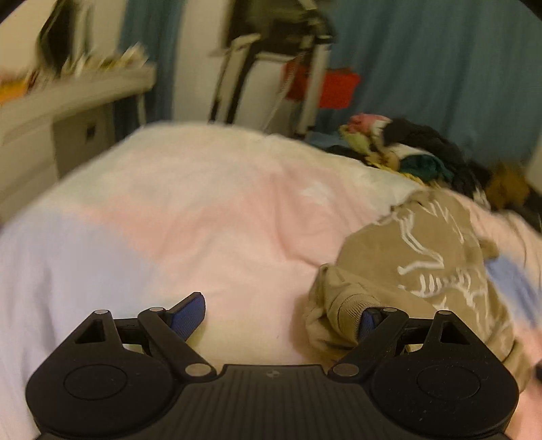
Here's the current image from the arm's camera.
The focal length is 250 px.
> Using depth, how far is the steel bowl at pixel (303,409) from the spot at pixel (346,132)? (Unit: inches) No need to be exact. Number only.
Steel bowl not visible.
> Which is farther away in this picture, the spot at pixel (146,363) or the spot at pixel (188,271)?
spot at pixel (188,271)
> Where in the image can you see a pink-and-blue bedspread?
(203,210)
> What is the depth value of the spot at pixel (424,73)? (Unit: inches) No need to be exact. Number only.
41
